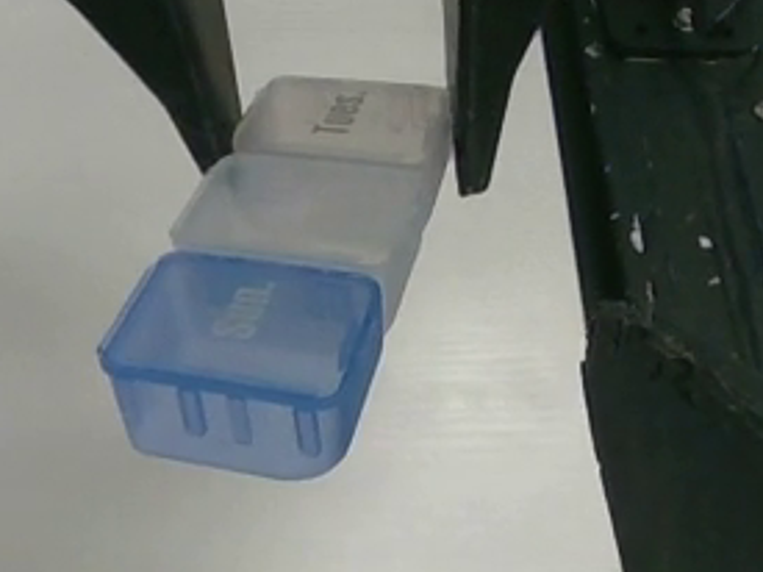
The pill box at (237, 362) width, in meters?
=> 0.040 meters
